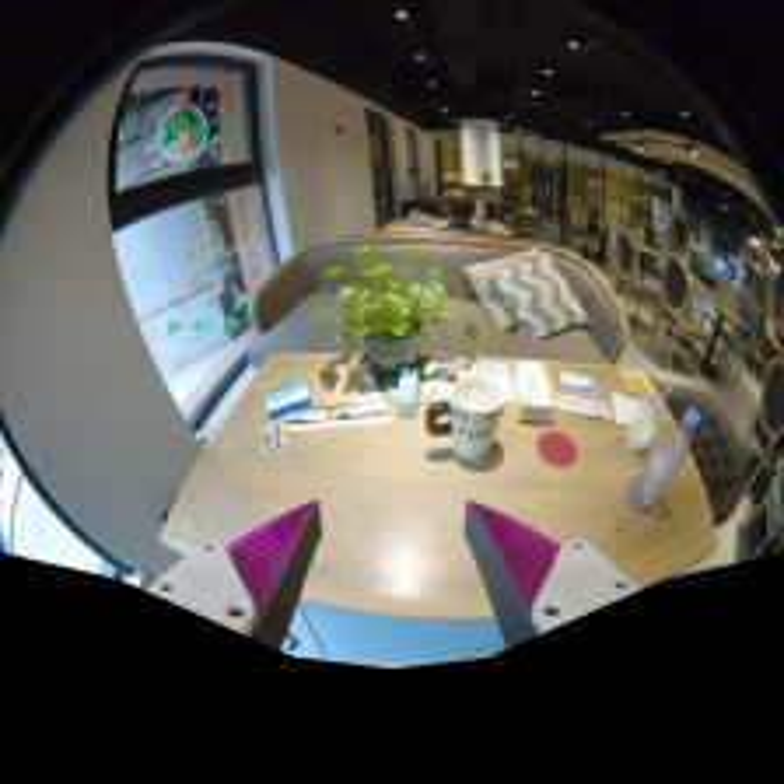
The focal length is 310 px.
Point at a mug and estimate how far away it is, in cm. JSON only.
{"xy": [474, 432], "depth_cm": 48.7}
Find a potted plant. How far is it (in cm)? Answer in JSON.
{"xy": [386, 306], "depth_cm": 63.1}
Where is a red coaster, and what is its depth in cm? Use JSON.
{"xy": [558, 449], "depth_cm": 53.7}
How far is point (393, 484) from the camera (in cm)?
51.4
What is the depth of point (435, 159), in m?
4.657
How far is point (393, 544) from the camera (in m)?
0.426
